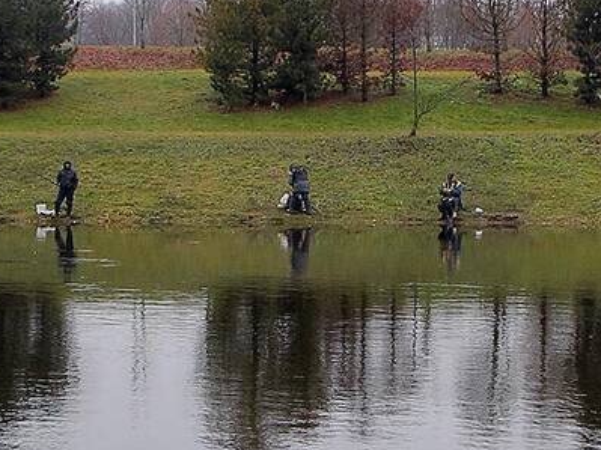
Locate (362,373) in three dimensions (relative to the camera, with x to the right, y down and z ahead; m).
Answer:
(0.63, 1.52, 16.36)

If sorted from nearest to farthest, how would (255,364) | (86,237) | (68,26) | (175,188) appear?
(255,364), (86,237), (175,188), (68,26)

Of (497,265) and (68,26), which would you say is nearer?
(497,265)

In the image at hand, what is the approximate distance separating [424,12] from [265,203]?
22.7 meters

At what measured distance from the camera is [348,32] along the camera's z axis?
56225 mm

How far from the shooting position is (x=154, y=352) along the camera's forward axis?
693 inches

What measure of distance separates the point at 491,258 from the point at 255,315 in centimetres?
957

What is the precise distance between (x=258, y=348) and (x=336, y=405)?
3.51 meters

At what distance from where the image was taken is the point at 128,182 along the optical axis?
134ft

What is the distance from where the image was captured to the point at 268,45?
53607mm

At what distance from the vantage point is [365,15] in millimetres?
55761

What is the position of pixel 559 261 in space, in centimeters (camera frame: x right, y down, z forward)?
(468, 65, 2885)

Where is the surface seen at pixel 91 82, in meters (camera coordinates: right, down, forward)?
(-7.67, -5.25, 58.65)

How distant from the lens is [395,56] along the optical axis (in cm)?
5573

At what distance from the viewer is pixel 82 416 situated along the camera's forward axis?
1403 cm

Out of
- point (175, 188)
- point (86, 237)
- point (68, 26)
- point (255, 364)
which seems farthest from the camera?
point (68, 26)

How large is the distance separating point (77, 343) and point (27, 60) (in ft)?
125

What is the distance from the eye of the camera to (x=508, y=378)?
16120 mm

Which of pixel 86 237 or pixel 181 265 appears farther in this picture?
pixel 86 237

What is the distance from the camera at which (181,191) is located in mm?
40017

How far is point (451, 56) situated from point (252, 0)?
1635 centimetres

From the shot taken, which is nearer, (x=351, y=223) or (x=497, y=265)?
(x=497, y=265)

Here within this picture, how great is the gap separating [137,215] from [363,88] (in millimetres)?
18997
